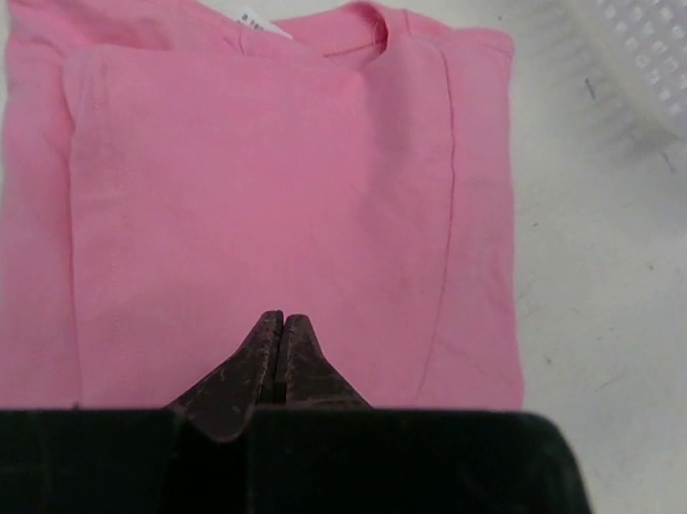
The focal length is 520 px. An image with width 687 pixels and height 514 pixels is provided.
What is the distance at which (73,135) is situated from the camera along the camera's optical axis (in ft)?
0.72

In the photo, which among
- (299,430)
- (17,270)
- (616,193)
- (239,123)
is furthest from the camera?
(616,193)

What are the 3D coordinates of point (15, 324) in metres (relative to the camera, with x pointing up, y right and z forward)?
(-0.027, -0.130, 0.193)

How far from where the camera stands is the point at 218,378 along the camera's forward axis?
0.09 meters

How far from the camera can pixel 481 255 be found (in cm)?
25.7

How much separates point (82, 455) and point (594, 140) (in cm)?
31.6

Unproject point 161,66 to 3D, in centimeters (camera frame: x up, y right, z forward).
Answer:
(8.7, -8.3, 23.1)

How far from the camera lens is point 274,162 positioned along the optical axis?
239 millimetres

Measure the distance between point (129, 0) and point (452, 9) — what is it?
172 mm

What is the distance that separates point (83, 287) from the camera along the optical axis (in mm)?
200

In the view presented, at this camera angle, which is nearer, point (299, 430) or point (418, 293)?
point (299, 430)

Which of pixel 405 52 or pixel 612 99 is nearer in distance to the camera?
pixel 405 52

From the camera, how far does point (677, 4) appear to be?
270 mm

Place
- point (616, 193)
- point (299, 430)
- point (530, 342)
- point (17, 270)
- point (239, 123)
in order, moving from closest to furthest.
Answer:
point (299, 430)
point (17, 270)
point (239, 123)
point (530, 342)
point (616, 193)

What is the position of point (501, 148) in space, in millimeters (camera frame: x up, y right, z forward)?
(54, 79, 266)

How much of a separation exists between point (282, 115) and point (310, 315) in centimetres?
9.5

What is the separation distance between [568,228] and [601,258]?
0.077 feet

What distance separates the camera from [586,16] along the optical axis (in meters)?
0.32

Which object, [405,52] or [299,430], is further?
[405,52]

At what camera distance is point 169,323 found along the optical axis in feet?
0.68

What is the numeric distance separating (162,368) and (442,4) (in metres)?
0.24

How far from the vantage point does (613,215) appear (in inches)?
11.31

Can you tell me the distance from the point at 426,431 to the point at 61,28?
0.891 feet
